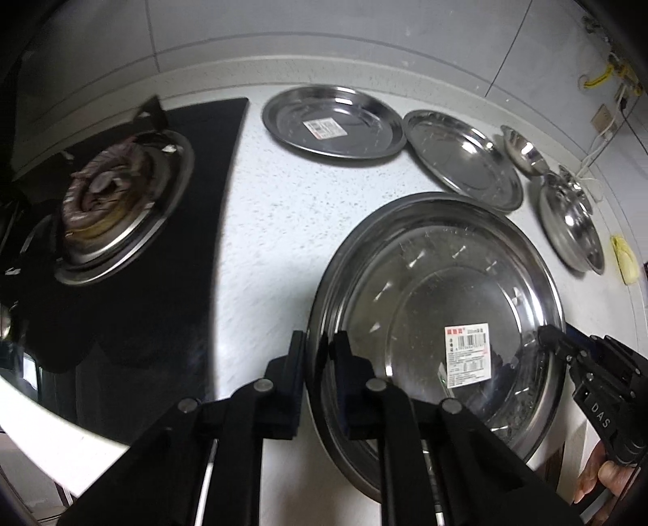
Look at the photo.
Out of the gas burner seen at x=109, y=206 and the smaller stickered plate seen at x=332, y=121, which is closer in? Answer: gas burner
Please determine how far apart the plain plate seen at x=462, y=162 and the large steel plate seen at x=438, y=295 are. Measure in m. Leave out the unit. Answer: 0.223
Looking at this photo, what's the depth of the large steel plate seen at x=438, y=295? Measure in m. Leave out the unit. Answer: 0.145
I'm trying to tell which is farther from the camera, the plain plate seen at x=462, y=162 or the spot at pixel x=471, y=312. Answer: plain plate seen at x=462, y=162
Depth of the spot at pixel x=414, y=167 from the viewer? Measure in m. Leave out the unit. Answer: 0.239
